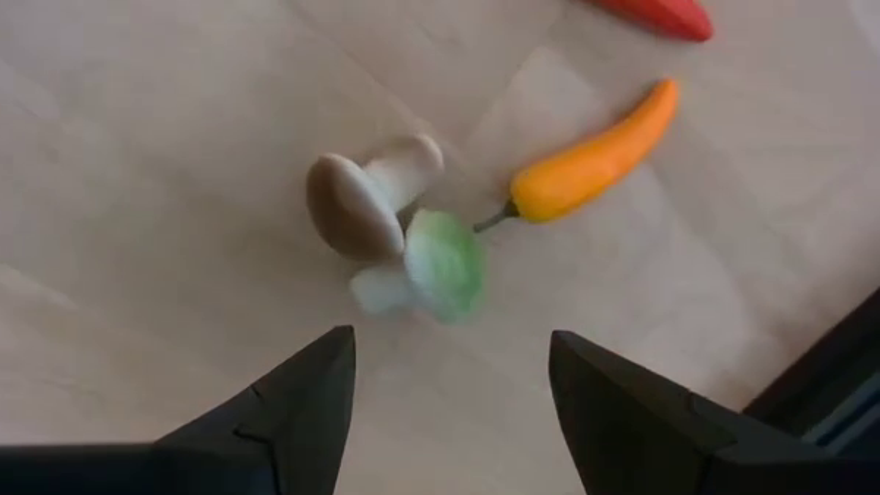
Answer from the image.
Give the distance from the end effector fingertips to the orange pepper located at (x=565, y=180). around 0.047 m
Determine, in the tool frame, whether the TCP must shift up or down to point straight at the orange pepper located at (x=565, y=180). up
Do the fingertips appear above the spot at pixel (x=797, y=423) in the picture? yes
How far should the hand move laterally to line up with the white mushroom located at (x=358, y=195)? left 0.022 m
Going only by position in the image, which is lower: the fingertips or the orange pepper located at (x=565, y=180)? the fingertips
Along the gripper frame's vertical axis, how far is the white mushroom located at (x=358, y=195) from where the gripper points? up 0.035 m
